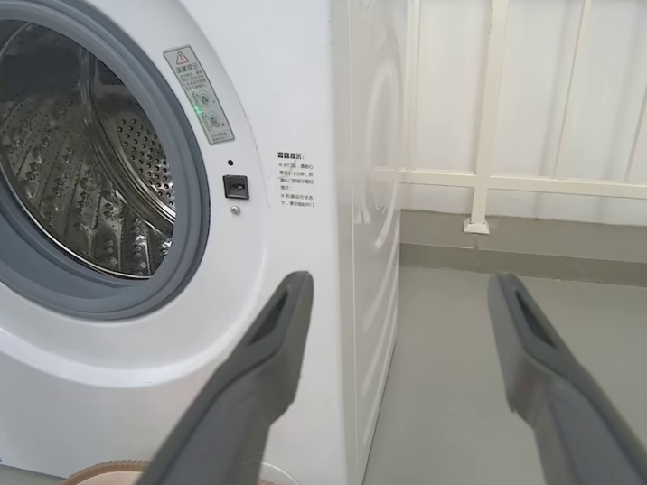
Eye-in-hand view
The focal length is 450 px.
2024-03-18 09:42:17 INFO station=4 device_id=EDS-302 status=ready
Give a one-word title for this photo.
Laundry
Report the depth value at the point at column 95, row 281. (Unit: millimeters)
about 598mm
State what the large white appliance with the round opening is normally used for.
It is normally used for washing clothes.
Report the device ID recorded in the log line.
The device ID is EDS-302.
From the point at column 81, row 200, how far is the white railing near column 621, row 190 (millimeters)?
about 1285mm
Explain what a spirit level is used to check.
A spirit level is used to check whether a surface is perfectly horizontal or vertical.
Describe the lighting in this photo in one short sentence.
The scene is brightly and evenly lit, with soft shadows.
